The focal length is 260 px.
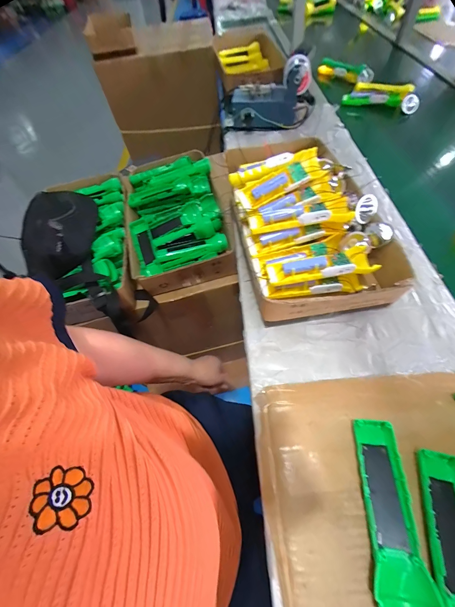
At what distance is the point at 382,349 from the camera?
0.38 meters

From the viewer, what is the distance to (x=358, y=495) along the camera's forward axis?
0.29m

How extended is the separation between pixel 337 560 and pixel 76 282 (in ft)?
1.84

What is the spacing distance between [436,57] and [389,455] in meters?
1.64

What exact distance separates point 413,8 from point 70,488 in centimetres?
168.3

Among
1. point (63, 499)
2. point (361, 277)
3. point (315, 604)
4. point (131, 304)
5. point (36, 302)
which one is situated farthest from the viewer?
point (131, 304)

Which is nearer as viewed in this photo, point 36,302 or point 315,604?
point 36,302

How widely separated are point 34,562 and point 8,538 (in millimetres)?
19

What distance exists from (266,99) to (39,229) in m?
0.66

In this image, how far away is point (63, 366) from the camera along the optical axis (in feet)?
0.57

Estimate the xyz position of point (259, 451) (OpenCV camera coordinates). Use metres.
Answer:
(0.040, 0.184, 0.323)

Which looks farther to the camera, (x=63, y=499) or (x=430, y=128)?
(x=430, y=128)

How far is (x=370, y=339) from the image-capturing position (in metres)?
0.39

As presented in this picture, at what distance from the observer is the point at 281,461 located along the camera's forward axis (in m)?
0.31

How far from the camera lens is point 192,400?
0.49 m

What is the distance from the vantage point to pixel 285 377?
372 mm

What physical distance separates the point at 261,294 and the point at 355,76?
0.97m

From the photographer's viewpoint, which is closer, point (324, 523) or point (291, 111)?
point (324, 523)

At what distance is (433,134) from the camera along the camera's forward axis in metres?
1.05

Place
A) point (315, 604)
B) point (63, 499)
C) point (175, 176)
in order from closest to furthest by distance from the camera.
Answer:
point (63, 499)
point (315, 604)
point (175, 176)

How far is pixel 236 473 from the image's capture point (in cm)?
42.0

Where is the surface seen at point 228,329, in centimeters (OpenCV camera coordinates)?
(0.3, 7.7, 76.8)

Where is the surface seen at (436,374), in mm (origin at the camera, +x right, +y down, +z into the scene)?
(283, 96, 352)
